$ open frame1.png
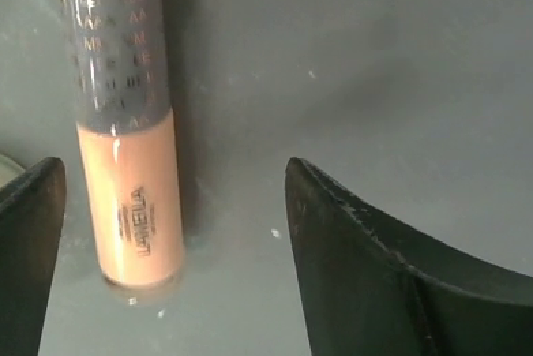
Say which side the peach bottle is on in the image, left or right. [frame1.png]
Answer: Left
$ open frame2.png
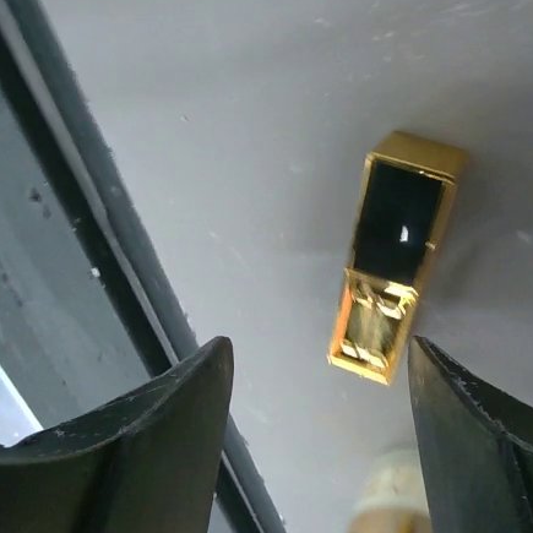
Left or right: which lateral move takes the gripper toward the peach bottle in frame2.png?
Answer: Right
